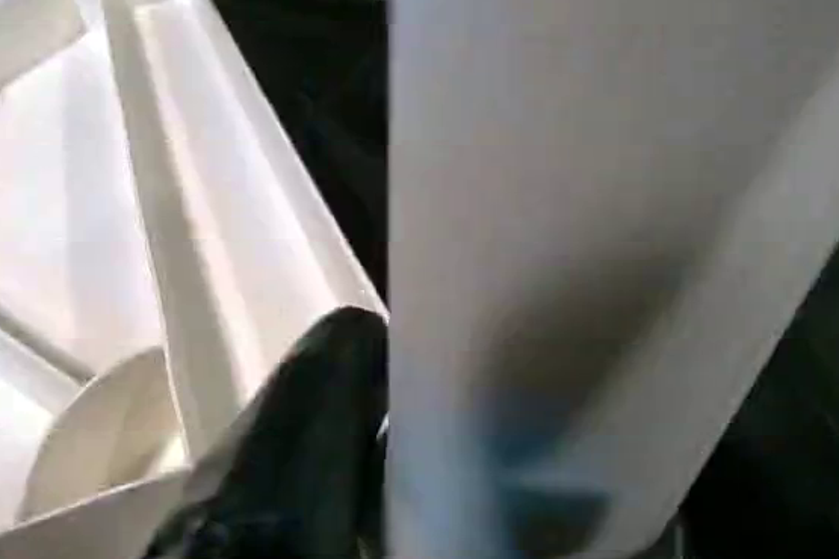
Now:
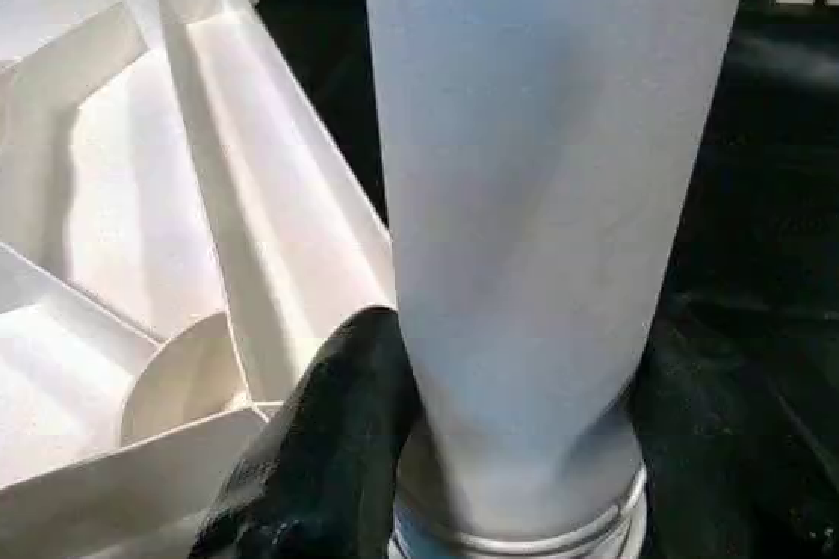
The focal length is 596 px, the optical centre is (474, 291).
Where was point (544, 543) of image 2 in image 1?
out of view
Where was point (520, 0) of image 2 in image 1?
out of view
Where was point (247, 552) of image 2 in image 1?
on the gripper
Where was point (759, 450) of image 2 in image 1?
on the gripper
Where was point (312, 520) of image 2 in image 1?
on the gripper
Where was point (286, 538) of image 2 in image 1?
on the gripper
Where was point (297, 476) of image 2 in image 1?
on the gripper
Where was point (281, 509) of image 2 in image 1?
on the gripper
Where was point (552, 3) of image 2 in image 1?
out of view
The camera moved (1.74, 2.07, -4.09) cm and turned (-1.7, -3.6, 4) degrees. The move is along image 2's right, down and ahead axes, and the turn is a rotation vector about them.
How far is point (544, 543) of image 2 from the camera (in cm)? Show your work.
Match in image 1: out of view, so can't triangulate
Depth ~ 8.3 cm
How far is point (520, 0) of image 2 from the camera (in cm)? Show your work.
Match in image 1: out of view, so can't triangulate
Depth ~ 4.8 cm
